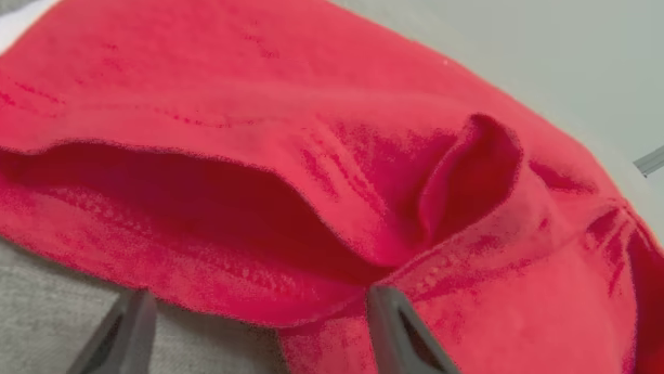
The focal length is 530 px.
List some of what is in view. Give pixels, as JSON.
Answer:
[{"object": "garment", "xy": [284, 165]}]

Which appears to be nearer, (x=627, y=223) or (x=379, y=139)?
(x=379, y=139)

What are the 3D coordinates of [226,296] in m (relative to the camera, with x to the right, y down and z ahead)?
(-0.025, 0.026, 0.121)

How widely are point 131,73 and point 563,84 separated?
1.017 metres

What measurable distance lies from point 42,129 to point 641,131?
1.267 meters

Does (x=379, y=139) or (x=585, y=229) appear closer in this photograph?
(x=379, y=139)

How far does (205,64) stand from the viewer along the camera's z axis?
129mm

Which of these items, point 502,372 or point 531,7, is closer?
point 502,372

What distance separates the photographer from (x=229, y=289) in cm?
12.1

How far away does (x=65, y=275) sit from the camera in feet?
0.369

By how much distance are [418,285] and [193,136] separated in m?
0.061

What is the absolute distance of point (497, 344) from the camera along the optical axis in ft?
0.440

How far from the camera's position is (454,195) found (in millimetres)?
123

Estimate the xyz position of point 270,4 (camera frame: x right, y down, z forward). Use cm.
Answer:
(-1.6, -4.7, 14.4)

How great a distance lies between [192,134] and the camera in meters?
0.105

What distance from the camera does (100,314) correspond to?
0.369 feet

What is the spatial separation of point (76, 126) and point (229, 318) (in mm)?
60

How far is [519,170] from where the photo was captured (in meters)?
0.118
